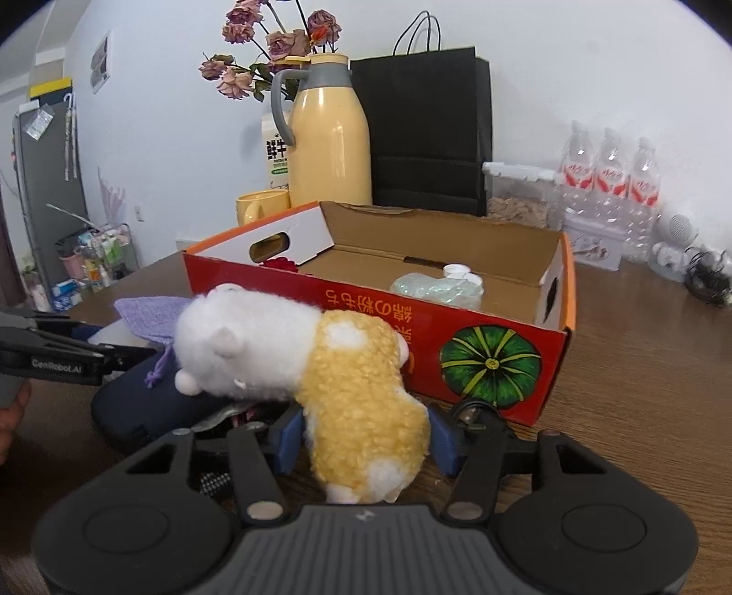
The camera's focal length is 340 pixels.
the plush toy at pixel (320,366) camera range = 12.9 centimeters
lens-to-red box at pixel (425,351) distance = 19.9 centimeters
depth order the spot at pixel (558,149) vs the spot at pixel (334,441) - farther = The spot at pixel (558,149)
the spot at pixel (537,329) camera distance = 15.6 centimeters
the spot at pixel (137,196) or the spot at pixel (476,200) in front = The spot at pixel (476,200)
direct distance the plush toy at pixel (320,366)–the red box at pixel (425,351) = 8.7 centimeters
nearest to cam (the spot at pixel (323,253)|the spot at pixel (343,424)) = The spot at pixel (343,424)
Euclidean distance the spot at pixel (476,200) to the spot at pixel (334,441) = 50.3 centimeters
